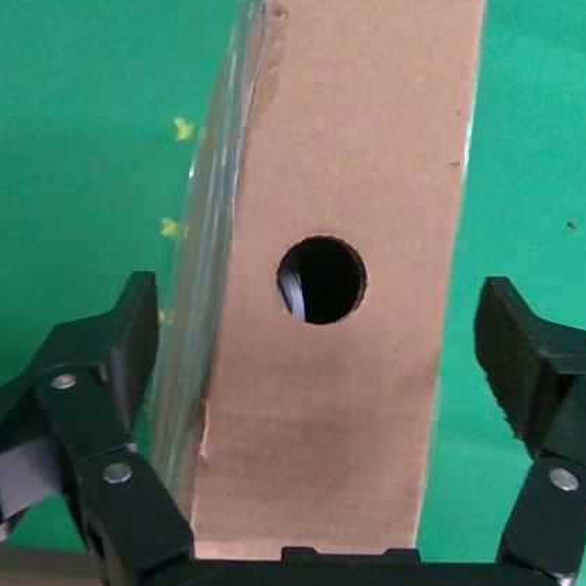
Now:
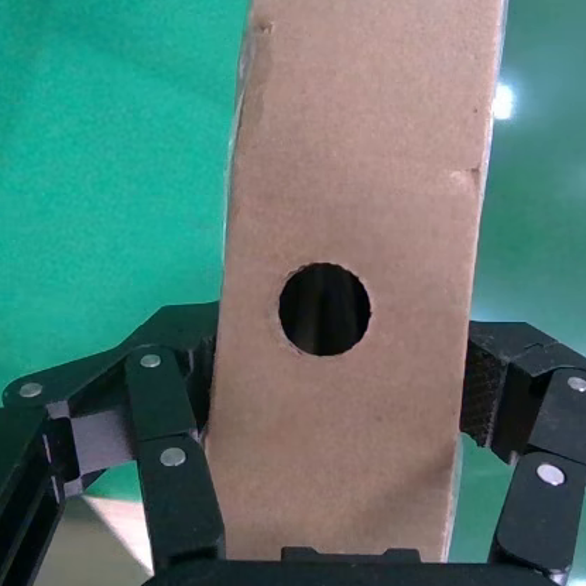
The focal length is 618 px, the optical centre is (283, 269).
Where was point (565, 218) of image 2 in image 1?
out of view
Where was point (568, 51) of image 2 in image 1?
out of view
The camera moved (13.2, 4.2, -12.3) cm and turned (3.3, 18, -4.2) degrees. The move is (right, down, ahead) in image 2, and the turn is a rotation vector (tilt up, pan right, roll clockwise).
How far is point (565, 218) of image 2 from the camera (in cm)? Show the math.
Match in image 1: out of view, so can't triangulate
Depth by eye ≈ 78.7 cm
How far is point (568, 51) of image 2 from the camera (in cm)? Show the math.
Match in image 1: out of view, so can't triangulate
Depth by eye ≈ 81.1 cm
